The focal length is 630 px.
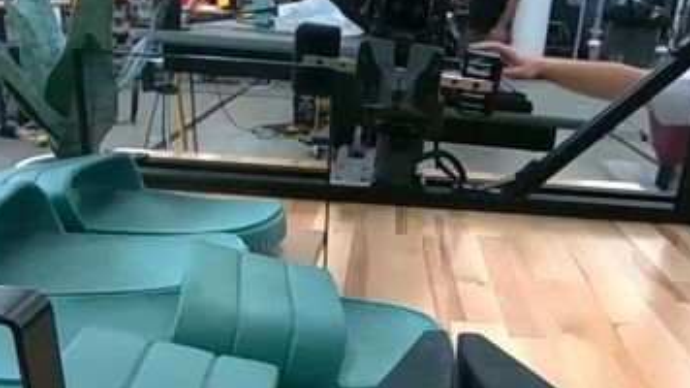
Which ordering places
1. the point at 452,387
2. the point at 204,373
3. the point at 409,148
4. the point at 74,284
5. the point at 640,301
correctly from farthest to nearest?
the point at 409,148
the point at 640,301
the point at 74,284
the point at 204,373
the point at 452,387

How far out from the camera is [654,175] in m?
0.892

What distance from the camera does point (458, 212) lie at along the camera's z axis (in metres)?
0.816

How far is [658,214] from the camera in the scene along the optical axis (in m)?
0.809

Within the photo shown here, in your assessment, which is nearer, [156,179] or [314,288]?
[314,288]

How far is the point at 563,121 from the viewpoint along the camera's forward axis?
47.14 inches

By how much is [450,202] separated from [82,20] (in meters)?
0.483

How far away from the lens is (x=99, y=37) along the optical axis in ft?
1.894

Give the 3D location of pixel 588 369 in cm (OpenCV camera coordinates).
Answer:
(18.6, 13.4, 45.7)

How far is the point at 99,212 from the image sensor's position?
52.2cm

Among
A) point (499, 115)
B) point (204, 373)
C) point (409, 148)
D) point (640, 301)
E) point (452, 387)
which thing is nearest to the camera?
point (452, 387)

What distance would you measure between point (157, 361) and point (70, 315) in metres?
0.113

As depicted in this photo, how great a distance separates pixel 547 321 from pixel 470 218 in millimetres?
265

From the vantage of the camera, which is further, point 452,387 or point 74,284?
point 74,284

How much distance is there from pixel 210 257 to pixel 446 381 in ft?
0.894

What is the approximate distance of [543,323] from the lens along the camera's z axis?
0.520 metres

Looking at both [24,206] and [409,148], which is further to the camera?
[409,148]

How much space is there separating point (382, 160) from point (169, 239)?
1.490 feet

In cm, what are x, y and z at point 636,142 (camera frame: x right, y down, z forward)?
(42.3, -7.5, 88.5)

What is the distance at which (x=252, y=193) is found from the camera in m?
0.885

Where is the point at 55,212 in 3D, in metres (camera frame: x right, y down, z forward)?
(-0.212, 0.015, 0.480)

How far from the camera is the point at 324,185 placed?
86.1 centimetres
